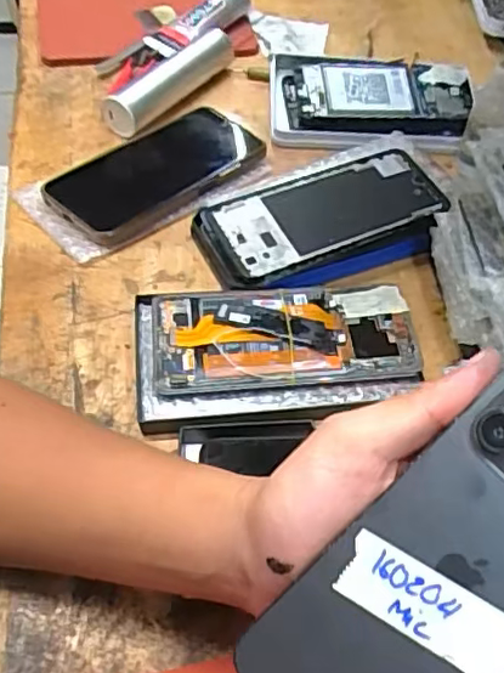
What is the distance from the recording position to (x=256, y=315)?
42.8cm

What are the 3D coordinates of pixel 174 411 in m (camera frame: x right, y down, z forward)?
(-0.045, 0.046, 0.407)

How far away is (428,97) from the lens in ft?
1.984

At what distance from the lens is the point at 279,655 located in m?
0.233

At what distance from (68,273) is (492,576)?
1.168 ft

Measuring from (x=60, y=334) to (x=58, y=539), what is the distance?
0.175 m

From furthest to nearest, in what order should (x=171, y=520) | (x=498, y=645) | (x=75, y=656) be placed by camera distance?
(x=75, y=656), (x=171, y=520), (x=498, y=645)

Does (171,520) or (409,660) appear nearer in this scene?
(409,660)

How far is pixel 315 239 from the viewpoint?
0.466m

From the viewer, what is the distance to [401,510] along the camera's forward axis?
0.235 metres

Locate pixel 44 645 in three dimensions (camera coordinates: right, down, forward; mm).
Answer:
(-98, 149, 324)

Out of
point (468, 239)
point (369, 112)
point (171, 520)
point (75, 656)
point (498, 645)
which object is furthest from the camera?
point (369, 112)

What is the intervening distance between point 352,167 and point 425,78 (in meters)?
0.162

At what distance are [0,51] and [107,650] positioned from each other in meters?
1.704

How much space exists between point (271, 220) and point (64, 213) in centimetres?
14.7

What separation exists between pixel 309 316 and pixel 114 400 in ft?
0.429

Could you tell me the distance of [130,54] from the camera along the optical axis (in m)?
0.640

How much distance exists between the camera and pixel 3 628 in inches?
12.94

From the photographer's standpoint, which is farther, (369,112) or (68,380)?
(369,112)

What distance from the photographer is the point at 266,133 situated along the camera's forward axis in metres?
0.586

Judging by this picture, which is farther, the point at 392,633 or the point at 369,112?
the point at 369,112

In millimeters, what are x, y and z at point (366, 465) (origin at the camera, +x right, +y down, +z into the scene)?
(42, 48, 241)

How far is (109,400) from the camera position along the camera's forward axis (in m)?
0.418
